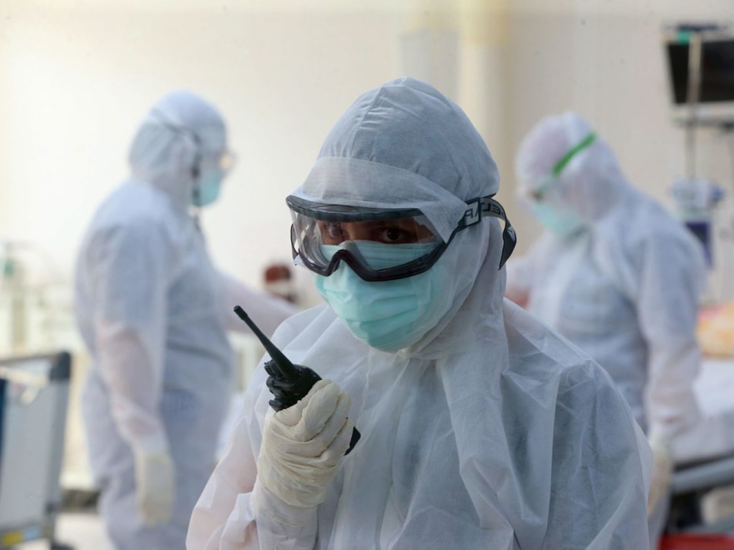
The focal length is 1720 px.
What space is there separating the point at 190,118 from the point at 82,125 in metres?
0.46

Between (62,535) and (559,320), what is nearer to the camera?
(559,320)

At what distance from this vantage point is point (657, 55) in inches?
194

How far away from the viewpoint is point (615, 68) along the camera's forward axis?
13.9 ft

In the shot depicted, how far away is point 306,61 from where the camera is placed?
3220 millimetres

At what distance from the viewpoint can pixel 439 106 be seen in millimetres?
1946

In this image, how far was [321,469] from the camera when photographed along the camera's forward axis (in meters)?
1.82

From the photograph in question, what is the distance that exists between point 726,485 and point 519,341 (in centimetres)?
430

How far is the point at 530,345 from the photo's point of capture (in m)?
2.07

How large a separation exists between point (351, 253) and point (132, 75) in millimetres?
2035

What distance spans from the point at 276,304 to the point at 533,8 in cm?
99

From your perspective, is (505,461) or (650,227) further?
(650,227)

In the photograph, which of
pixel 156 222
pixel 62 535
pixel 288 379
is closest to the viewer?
pixel 288 379

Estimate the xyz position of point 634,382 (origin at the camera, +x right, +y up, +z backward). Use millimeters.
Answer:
(750, -302, -4822)

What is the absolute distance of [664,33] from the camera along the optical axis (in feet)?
14.8

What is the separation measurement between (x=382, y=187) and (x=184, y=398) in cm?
259

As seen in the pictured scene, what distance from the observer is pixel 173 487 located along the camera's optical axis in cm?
422

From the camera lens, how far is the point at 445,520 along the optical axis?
1909 millimetres

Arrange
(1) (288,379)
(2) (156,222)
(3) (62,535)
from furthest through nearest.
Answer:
(3) (62,535), (2) (156,222), (1) (288,379)

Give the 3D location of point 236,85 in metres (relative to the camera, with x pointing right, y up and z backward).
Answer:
(-0.31, 0.45, -4.07)

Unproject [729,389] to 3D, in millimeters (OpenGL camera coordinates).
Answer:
(1387, -438, -6601)

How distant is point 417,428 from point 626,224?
2.85m
